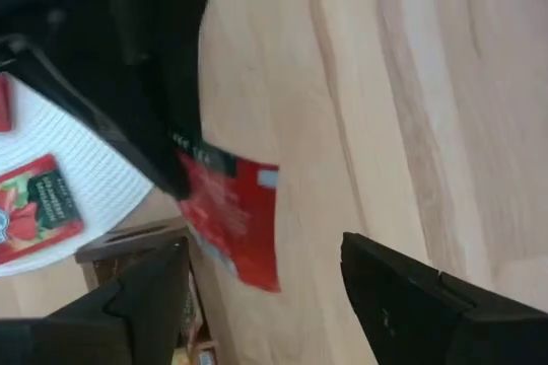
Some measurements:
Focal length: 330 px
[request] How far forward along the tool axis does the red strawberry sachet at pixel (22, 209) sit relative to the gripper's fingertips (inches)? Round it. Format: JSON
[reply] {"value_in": 5}
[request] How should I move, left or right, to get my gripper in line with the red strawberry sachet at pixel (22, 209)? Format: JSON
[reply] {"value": "left"}
